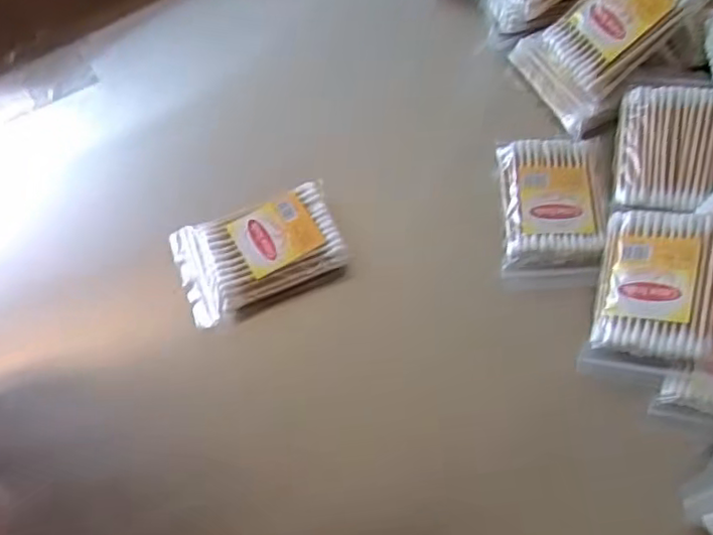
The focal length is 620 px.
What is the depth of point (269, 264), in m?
0.335
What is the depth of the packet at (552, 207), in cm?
35.1
